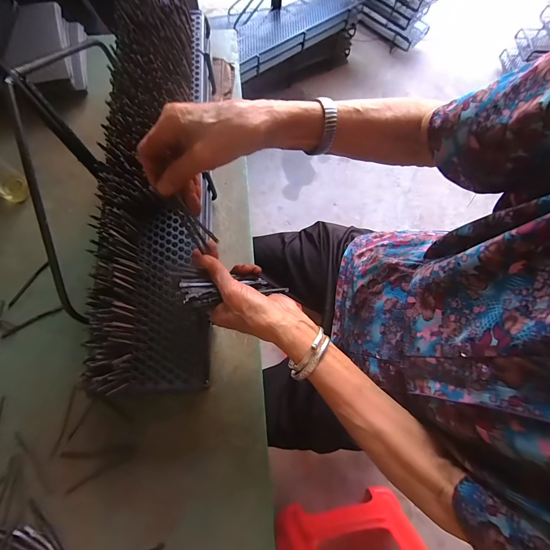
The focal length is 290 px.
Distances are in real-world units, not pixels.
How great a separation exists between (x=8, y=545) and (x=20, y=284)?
0.35 meters

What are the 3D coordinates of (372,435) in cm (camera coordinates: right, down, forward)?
(9.7, 16.1, 28.5)

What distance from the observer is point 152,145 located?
283 mm

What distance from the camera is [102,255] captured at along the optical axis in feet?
1.18

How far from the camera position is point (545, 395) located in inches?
7.43

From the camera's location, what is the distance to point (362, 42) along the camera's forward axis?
1456mm

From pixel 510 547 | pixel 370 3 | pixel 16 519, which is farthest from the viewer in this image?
pixel 370 3

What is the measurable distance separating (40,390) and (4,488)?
0.416 ft

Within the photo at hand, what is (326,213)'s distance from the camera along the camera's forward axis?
123.6 centimetres

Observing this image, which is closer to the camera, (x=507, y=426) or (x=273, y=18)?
(x=507, y=426)

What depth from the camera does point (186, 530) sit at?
380mm

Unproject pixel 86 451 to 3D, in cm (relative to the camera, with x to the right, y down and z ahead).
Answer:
(-26.5, 24.9, 38.8)

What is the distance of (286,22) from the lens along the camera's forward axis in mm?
1232

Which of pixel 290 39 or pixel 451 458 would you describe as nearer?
pixel 451 458

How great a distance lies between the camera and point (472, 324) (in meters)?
0.26

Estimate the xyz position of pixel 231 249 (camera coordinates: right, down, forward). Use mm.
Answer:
(-73, -41, 479)

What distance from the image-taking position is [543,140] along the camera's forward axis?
223 millimetres

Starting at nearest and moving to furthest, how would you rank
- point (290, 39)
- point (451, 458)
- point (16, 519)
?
point (451, 458) < point (16, 519) < point (290, 39)

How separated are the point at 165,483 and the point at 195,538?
8.1 centimetres

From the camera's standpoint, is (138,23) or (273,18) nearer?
(138,23)

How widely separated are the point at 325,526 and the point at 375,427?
0.71m

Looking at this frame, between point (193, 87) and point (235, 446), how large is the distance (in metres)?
0.56

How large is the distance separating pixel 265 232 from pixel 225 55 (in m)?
0.61
